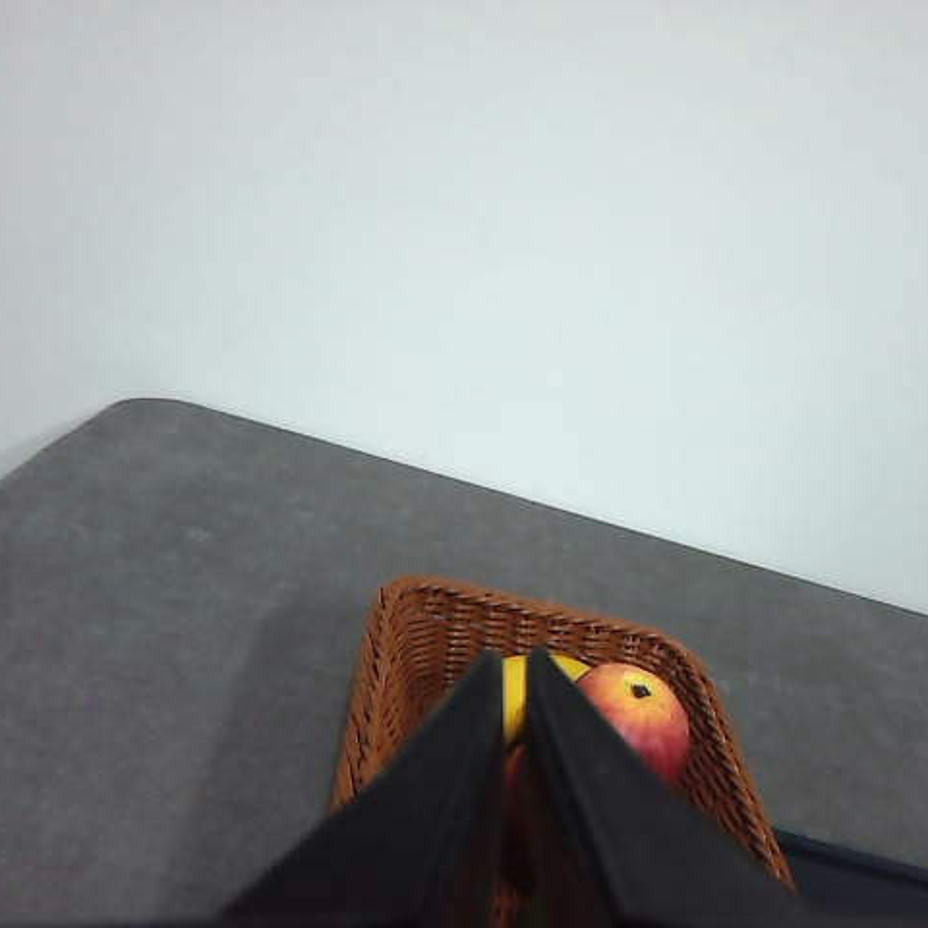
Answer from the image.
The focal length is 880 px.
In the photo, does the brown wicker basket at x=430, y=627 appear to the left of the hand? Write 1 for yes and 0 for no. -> 1
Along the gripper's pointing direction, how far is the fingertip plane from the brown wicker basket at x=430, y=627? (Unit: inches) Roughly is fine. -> Still 13 in.
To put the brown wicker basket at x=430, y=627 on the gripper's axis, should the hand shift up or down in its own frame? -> Move down.
